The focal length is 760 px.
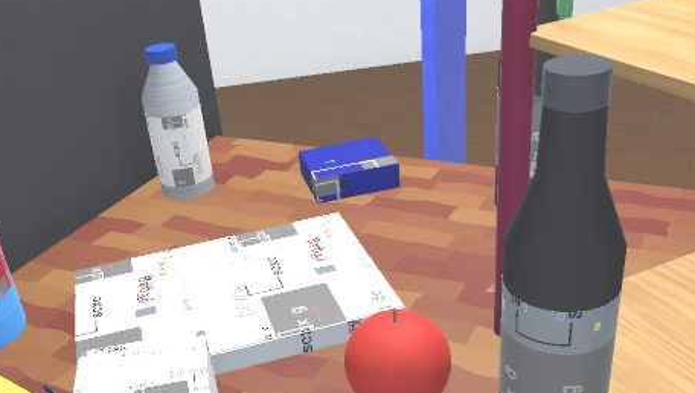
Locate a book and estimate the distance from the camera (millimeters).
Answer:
(238, 294), 593 millimeters

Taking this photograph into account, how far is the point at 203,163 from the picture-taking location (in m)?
0.798

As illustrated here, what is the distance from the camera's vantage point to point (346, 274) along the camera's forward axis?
0.608 meters

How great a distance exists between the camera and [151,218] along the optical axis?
0.767 meters

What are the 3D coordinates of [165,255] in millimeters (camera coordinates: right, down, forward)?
(-160, 52, 659)

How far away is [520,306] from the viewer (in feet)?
1.301

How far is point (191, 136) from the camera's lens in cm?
77.7

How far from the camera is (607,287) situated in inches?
15.03

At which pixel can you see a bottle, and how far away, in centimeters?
(561, 281), 37.6 centimeters

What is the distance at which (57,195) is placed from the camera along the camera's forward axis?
72.9 cm

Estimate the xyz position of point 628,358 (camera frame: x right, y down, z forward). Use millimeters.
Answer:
(186, 108, 511)

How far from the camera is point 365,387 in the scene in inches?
18.23
